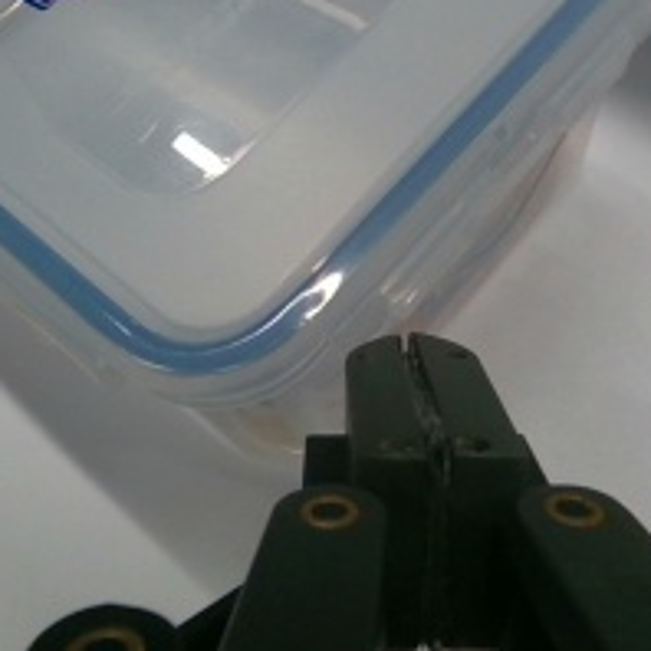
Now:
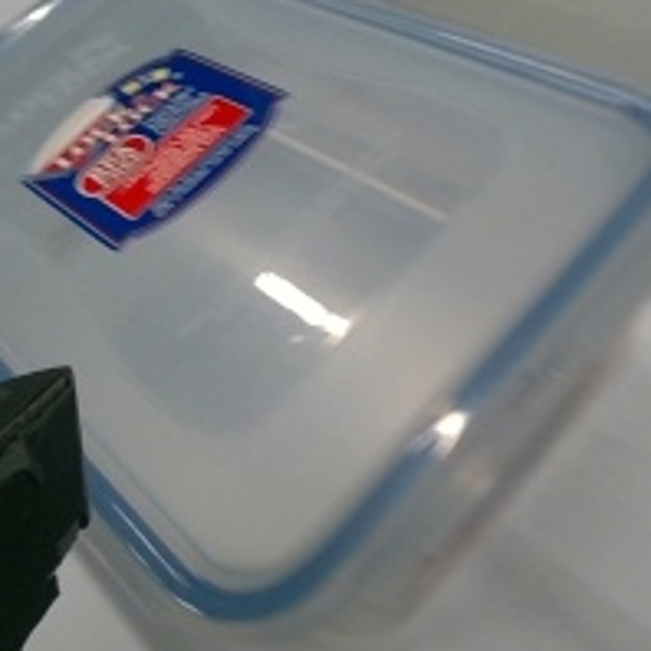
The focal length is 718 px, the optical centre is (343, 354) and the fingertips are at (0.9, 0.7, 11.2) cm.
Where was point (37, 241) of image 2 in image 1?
out of view
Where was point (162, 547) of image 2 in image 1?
[110, 304]
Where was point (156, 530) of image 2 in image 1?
[101, 288]
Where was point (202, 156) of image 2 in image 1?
out of view
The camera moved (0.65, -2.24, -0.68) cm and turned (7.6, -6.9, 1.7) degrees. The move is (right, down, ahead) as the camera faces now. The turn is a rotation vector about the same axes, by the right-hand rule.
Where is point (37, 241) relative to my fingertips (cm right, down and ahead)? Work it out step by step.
In image 1: out of view, so can't triangulate
Depth by eye ≈ 15.7 cm
Right of the camera = (x - centre x) × depth / focal length = (37 - 343) × 15.7 / 718 = -6.7 cm
Down from the camera = (y - centre y) × depth / focal length = (241 - 354) × 15.7 / 718 = -2.5 cm
From the fingertips = (right, down, depth) - fingertips = (-6.7, -2.5, 15.7) - (0.9, 0.7, 11.2) = (-7.6, -3.2, 4.5) cm
Between the fingers? no
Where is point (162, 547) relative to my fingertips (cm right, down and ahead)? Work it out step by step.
In image 1: (110, 304)
Lens distortion: small
Without the rotation = (110, 304) rotated by (-7.6, 6.9, -1.7) degrees = (203, 405)
Disparity in y = 405 - 547 = -142 px
Pixels from centre = 405 - 354 = 51 px
Depth = (focal length × move down - pixels from centre × move ahead) / disparity = (718 × (-2.24) - 51 × (-0.68)) / (-142) = (-1608.32 - (-34.68)) / (-142) = -1573.64 / (-142) = 11.1 cm
Right of the camera = (x - centre x) × depth / focal length = (162 - 343) × 11.1 / 718 = -2.8 cm
Down from the camera = (y - centre y) × depth / focal length = (547 - 354) × 11.1 / 718 = 3.0 cm
From the fingertips = (right, down, depth) - fingertips = (-2.8, 3.0, 11.1) - (0.9, 0.7, 11.2) = (-3.7, 2.3, -0.1) cm
Between the fingers? no
